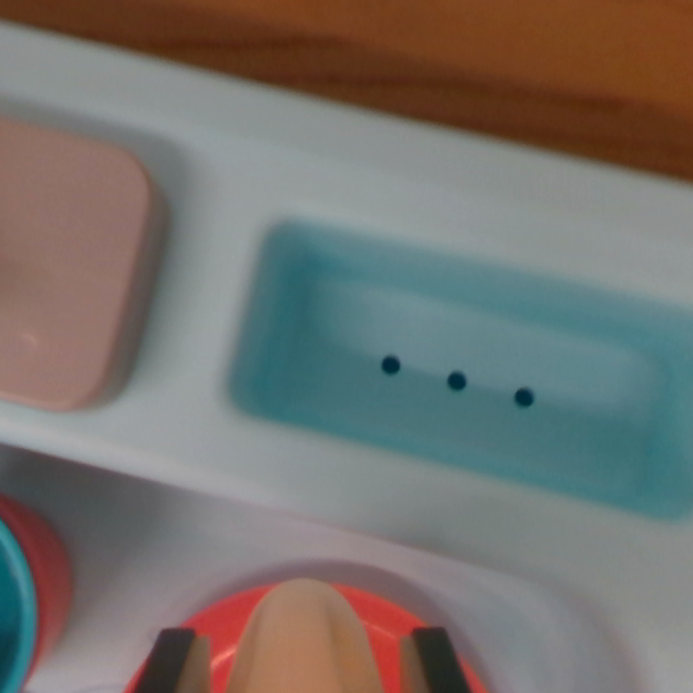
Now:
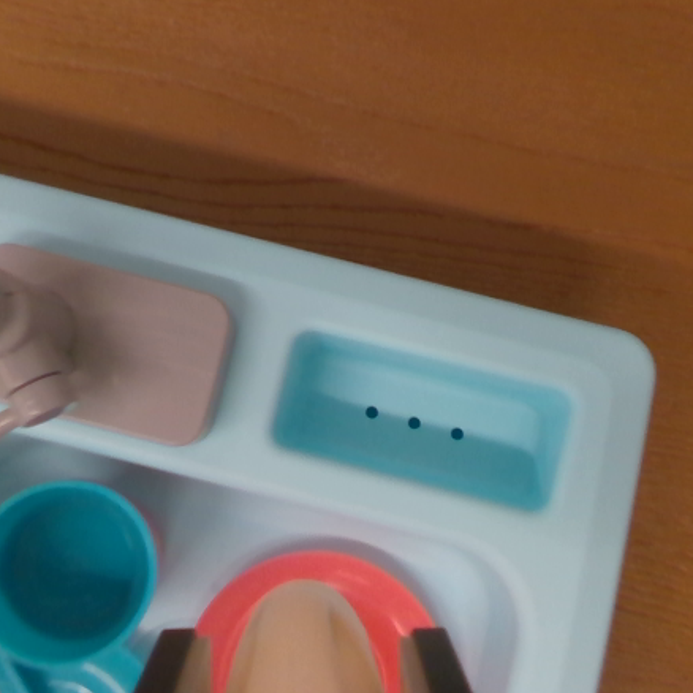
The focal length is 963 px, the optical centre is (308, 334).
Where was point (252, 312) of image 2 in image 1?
[194, 189]
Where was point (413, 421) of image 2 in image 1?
[456, 378]
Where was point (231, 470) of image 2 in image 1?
[159, 452]
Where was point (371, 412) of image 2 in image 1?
[389, 364]
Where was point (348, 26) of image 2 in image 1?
out of view
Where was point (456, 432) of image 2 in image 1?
[523, 395]
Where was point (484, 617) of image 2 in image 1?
[569, 683]
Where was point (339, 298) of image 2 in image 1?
[339, 165]
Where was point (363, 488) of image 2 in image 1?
[381, 480]
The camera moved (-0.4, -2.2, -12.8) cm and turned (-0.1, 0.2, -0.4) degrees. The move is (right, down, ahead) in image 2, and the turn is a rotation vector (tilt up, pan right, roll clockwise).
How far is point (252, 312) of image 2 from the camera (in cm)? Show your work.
In image 1: (194, 189)
Lens distortion: small
Corrected for the turn = (194, 189) rotated by (0.1, -0.2, 0.4) degrees = (192, 186)
Disparity in y = 186 - 312 = -126 px
Pixels from centre = 186 - 334 = -148 px
Depth = (focal length * move down - pixels from centre * move ahead) / disparity = (963 * (-2.2) - (-148) * (-12.8)) / (-126) = (-2118.6 - 1894.4) / (-126) = -4013 / (-126) = 31.8 cm
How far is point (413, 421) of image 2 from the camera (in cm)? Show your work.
In image 1: (456, 378)
Lens distortion: small
Corrected for the turn = (456, 378) rotated by (0.1, -0.2, 0.4) degrees = (452, 377)
Disparity in y = 377 - 421 = -44 px
Pixels from centre = 377 - 334 = 43 px
Depth = (focal length * move down - pixels from centre * move ahead) / disparity = (963 * (-2.2) - 43 * (-12.8)) / (-44) = (-2118.6 - (-550.4)) / (-44) = -1568.2 / (-44) = 35.6 cm
